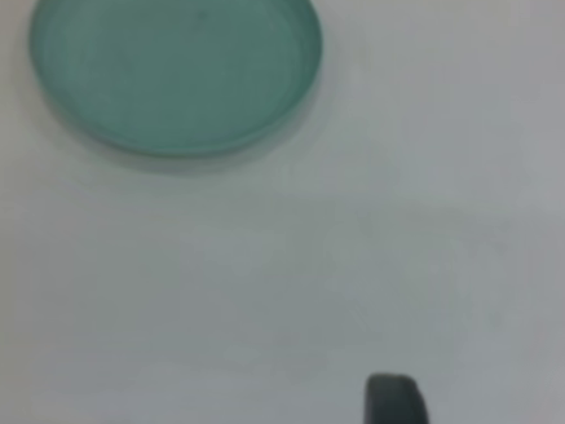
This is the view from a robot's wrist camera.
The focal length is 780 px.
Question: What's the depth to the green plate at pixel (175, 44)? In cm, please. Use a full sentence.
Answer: The scene depth at the green plate at pixel (175, 44) is 56.3 cm.

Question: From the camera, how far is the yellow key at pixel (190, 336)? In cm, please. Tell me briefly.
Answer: I don't see any yellow key in this image.

